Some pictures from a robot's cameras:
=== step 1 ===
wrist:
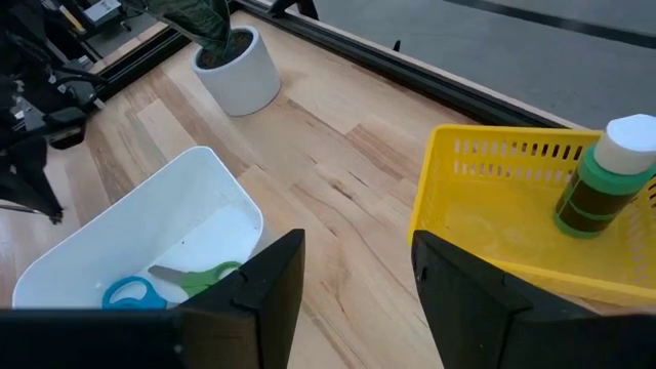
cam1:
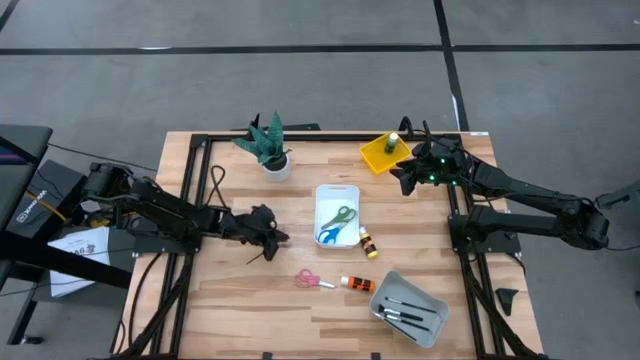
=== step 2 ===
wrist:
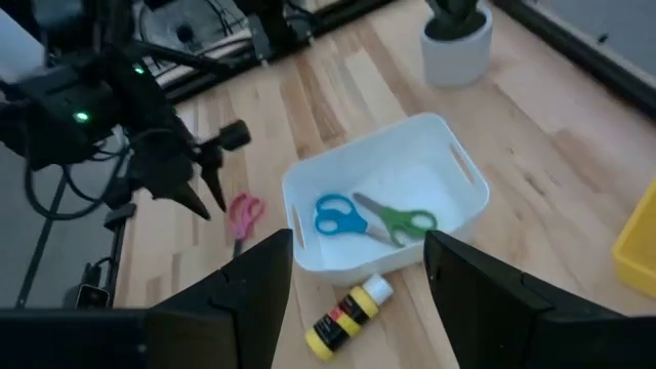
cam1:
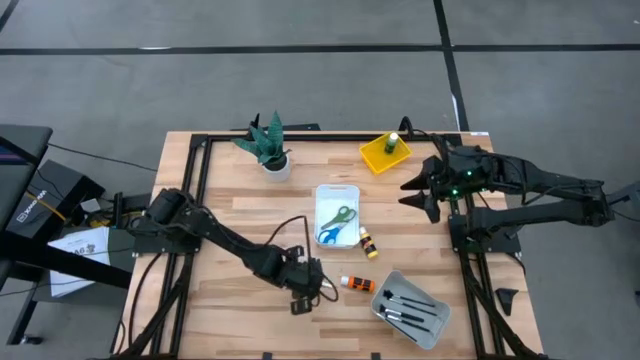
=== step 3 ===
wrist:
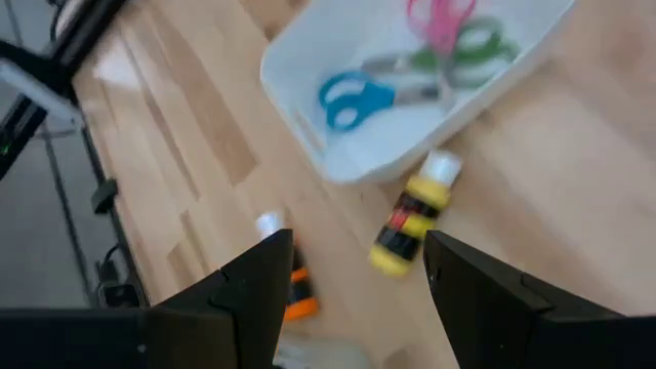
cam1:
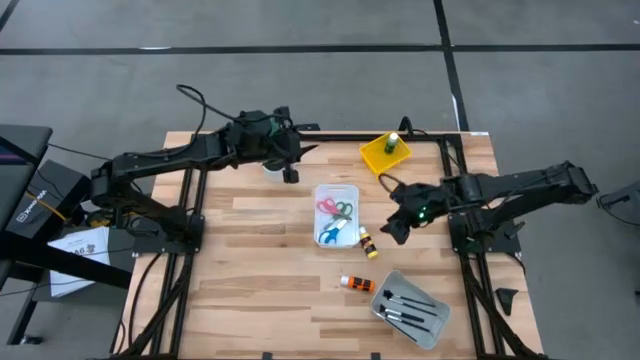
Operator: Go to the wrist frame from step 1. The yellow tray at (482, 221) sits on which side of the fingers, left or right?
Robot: right
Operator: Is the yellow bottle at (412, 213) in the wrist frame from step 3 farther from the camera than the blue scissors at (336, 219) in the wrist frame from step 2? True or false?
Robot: false
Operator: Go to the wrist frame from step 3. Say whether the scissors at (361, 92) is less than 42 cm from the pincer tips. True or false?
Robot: true
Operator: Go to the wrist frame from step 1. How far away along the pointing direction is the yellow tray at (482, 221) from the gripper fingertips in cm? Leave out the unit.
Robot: 15.2
